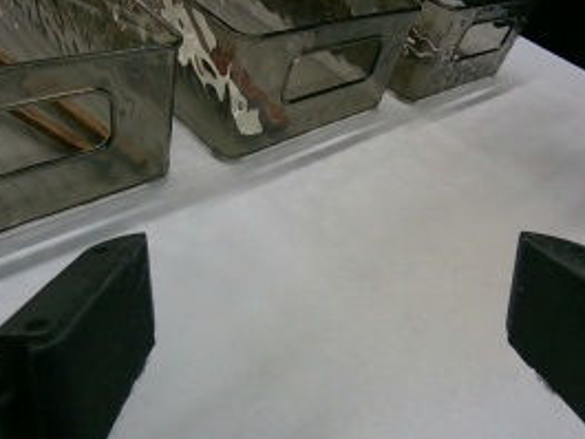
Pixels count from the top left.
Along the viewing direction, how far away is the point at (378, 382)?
Maybe 7.7 in.
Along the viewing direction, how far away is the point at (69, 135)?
Maybe 9.9 in.
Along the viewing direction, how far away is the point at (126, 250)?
Maybe 3.4 in.
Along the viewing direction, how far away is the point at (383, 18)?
Maybe 11.2 in.
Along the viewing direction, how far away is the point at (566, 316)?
Maybe 3.2 in.
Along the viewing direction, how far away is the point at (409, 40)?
Maybe 13.9 in.
